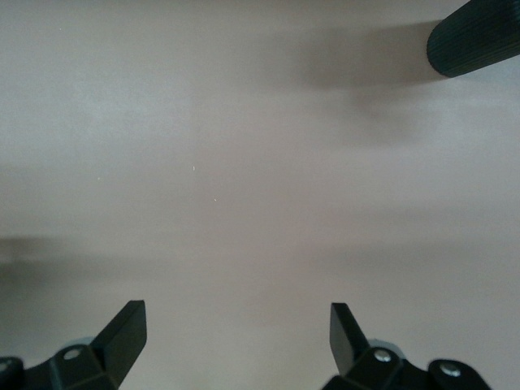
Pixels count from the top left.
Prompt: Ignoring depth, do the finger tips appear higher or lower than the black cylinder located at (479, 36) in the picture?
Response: Lower.

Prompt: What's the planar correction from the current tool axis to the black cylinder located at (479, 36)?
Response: 282 millimeters to the right, 230 millimeters up.

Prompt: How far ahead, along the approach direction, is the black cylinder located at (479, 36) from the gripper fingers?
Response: 246 millimeters.

